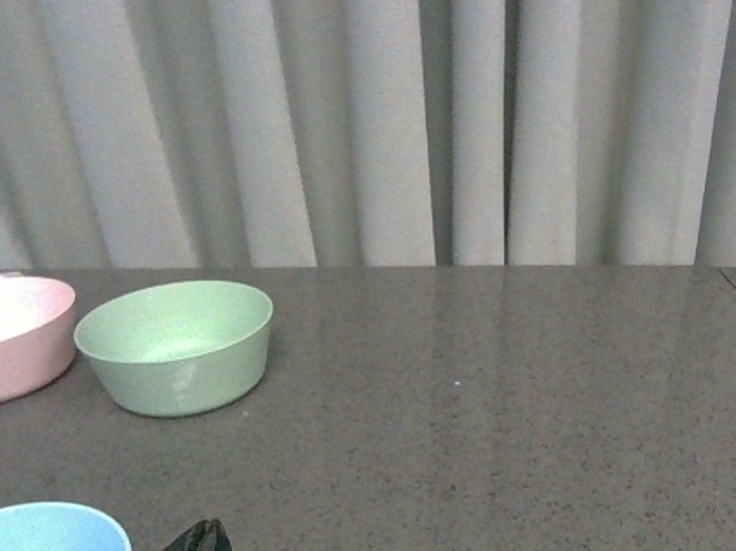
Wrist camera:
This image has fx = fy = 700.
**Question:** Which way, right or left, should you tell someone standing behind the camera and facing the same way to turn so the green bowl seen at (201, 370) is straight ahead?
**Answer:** left

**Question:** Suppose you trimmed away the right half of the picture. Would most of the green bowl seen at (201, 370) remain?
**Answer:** yes

